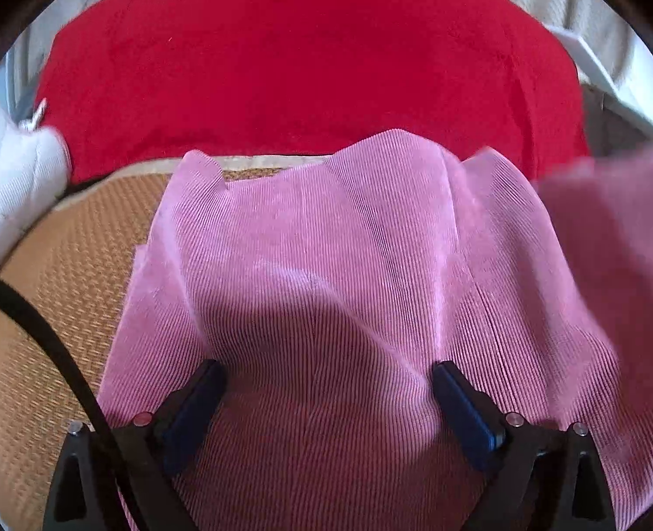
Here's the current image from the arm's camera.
Of the surface at <349, 467> and the surface at <533, 217>, which is a longer way from the camera?
Ranking the surface at <349, 467> and the surface at <533, 217> by depth, the farther comes out as the surface at <533, 217>.
Say whether the surface at <224, 222> is located less than 0.3 m from the camera that shot this.
Yes
How distant is the large red cloth at <306, 75> from the surface at <244, 115>? (in meters)
The segment joining the surface at <244, 115> and the large red cloth at <306, 75> has a length of 0.093 m.
